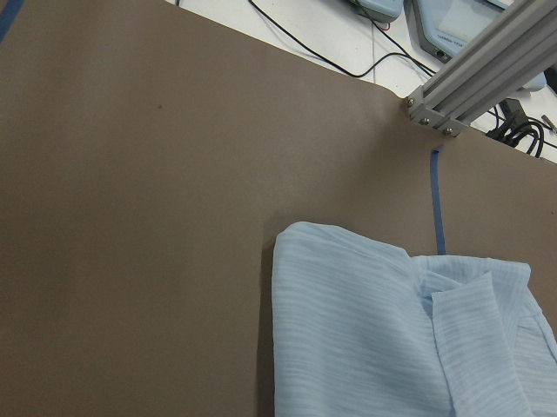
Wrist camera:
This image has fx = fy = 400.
Operator: Find the distance between point (480, 399) and the camera. In cm, please.
Robot: 32.1 cm
Operator: Find the distance between point (110, 43) and the camera. In cm, please.
Robot: 32.4 cm
Operator: Find the distance between point (533, 188) and the camera. In cm, please.
Robot: 48.7 cm
Operator: Find the distance between point (432, 252) and the camera. In cm, please.
Robot: 38.2 cm
Operator: Find the distance between point (197, 269) and the camera. In cm, please.
Robot: 27.9 cm
Operator: Find the distance between point (188, 32) and the camera. In cm, please.
Robot: 36.2 cm
Operator: Give the 3D distance separating point (110, 43) and point (9, 131). In cm, please.
Robot: 11.1 cm
Operator: i need the depth for point (9, 131)
In cm, please.
Robot: 26.4 cm
